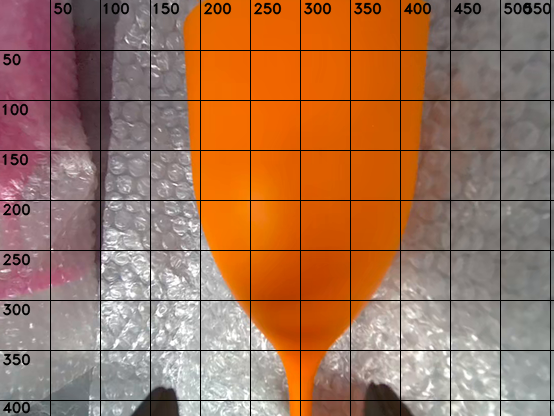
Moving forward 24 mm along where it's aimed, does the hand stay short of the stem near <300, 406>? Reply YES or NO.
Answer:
NO
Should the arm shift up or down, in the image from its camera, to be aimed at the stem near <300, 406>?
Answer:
It has to go down to point at the stem near <300, 406>.
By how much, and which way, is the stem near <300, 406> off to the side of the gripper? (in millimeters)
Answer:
Approximately 8 mm right.
